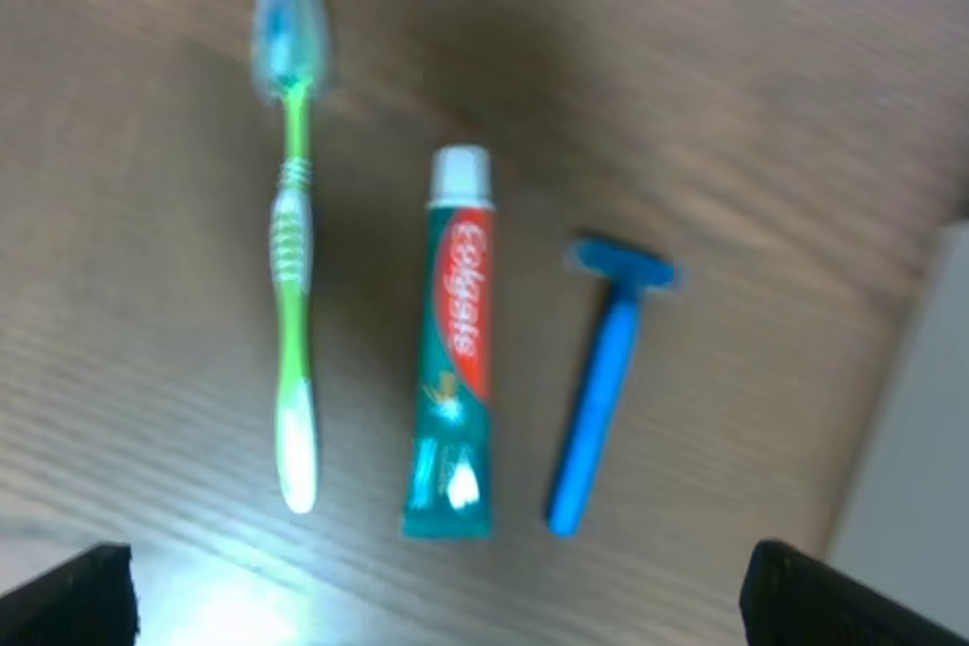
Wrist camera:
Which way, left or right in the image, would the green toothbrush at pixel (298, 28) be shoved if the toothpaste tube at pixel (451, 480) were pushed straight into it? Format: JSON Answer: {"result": "left"}
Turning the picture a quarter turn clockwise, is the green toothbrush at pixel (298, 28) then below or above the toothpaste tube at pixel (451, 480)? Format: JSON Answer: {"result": "above"}
